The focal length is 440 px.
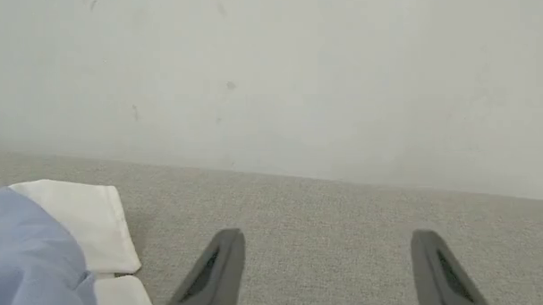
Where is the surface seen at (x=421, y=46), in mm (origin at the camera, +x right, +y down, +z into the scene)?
(173, -122, 502)

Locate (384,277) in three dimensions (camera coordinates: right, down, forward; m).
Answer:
(0.080, 0.090, 0.305)

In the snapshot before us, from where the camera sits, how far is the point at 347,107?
0.555 meters

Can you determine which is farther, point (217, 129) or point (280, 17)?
point (217, 129)

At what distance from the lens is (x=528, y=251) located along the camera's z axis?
0.344m

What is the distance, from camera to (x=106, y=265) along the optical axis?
0.293 meters

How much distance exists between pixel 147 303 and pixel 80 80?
0.402 meters

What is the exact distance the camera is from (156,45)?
1.817 ft

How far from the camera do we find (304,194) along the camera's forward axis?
0.418m

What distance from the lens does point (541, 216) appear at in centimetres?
40.5

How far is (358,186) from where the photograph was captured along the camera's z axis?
0.447 m

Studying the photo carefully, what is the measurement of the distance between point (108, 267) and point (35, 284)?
99mm

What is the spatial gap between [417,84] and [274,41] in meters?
0.178

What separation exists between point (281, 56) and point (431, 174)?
0.836ft

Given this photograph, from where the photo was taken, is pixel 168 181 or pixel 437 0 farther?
pixel 437 0

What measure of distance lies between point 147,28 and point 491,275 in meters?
0.454

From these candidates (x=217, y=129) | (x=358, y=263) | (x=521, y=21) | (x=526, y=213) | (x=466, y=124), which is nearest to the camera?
(x=358, y=263)

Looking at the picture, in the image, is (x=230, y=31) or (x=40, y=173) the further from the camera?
(x=230, y=31)

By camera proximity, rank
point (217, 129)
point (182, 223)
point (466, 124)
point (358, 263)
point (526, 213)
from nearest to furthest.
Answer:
point (358, 263) < point (182, 223) < point (526, 213) < point (466, 124) < point (217, 129)

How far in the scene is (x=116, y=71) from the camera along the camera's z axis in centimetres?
57.9

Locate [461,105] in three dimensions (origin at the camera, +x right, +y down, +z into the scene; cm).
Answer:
(23.4, -5.9, 52.8)

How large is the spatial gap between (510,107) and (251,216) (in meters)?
0.362

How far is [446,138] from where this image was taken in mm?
553
